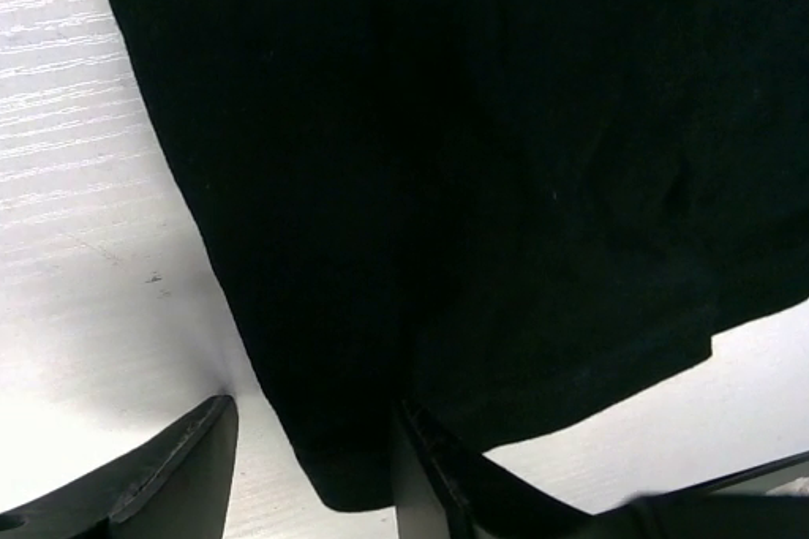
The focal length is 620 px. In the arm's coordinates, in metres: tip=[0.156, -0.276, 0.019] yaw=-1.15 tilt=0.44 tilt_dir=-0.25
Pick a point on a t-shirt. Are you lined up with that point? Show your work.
T-shirt: at (489, 180)
Spot straight below the gripper: (308, 402)
Error right in the image ≈ 0.041 m
Error up in the image ≈ 0.052 m
Image right, in the arm's axes = (cos(yaw), sin(yaw)) = (cos(-1.15), sin(-1.15)) = (0.408, -0.913)
Image up, in the arm's axes = (-sin(yaw), cos(yaw)) = (0.913, 0.408)
Move = error right × image right + error up × image up = 0.041 × (0.408, -0.913) + 0.052 × (0.913, 0.408) = (0.064, -0.016) m
Goal = tip + move = (0.156, -0.276) + (0.064, -0.016) = (0.220, -0.292) m
Distance to move = √(0.064² + (-0.016)²) = 0.066 m
Lined up (within 0.02 m)? 0.066 ≥ 0.02, so no
